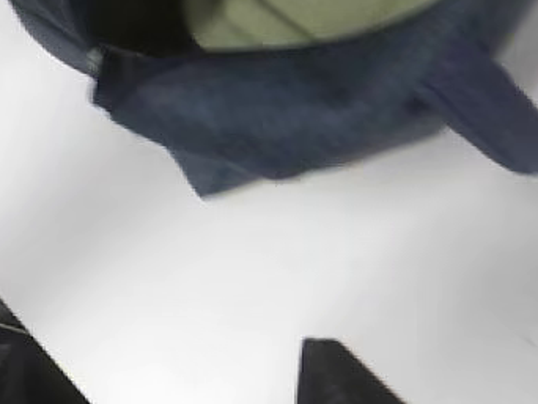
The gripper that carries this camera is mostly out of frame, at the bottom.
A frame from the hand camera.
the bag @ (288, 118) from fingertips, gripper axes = right: 1.2 inches, up: 0.9 inches and forward: 2.8 inches
